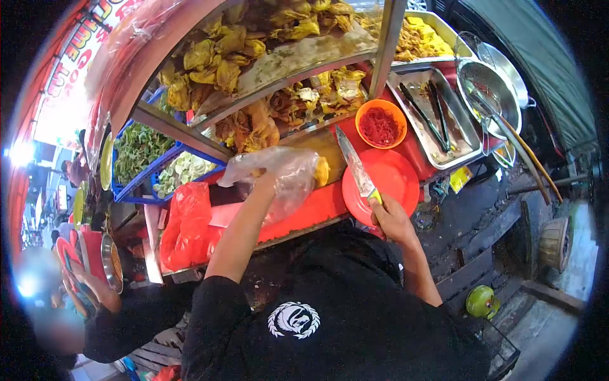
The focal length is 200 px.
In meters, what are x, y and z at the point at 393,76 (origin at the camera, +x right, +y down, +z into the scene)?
(0.264, -0.370, 0.475)

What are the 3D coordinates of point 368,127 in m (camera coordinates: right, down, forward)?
(0.177, -0.201, 0.526)

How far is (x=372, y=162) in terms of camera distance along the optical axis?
55.9 cm

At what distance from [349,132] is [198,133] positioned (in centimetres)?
44.3

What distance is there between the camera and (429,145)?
505mm

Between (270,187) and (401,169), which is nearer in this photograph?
(270,187)

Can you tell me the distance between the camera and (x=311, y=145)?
1.870 feet

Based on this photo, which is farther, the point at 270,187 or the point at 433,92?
the point at 433,92

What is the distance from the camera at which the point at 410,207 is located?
0.494 metres

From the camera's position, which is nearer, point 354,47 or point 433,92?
point 354,47

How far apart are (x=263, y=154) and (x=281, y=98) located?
0.659ft

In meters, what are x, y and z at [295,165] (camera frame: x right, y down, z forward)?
(-0.027, -0.072, 0.448)

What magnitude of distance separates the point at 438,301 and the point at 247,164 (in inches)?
21.79

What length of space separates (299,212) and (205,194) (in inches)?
10.89

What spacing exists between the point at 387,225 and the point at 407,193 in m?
0.193

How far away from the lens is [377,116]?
0.520 m

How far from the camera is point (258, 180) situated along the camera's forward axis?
418 millimetres

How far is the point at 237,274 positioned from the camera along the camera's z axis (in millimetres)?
391

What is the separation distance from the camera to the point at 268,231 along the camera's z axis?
56.6cm

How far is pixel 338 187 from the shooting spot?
57.3cm

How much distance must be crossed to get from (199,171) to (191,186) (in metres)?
0.116
